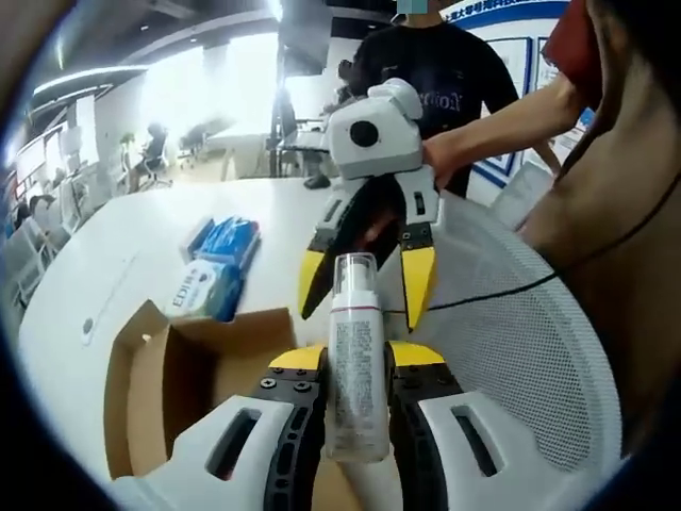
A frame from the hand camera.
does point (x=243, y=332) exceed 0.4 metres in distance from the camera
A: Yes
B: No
B
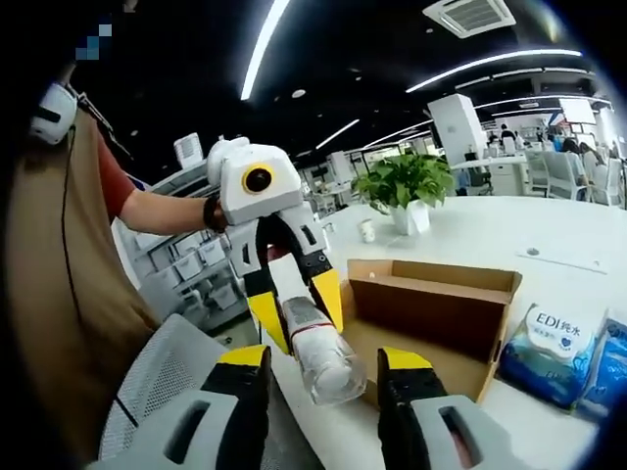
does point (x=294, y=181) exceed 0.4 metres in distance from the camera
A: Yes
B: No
B
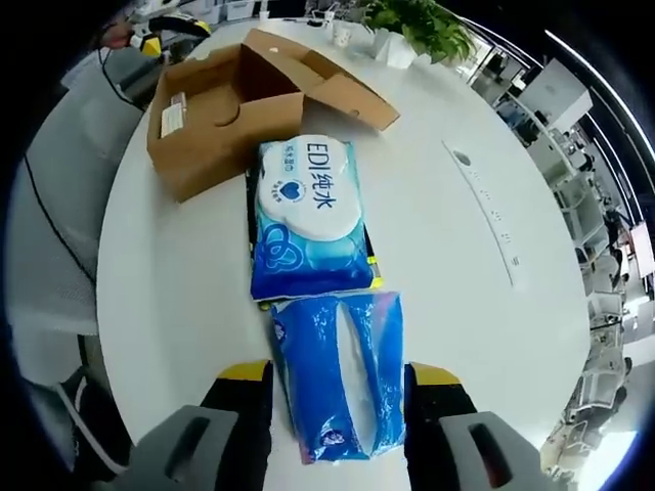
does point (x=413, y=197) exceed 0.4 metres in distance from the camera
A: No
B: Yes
A
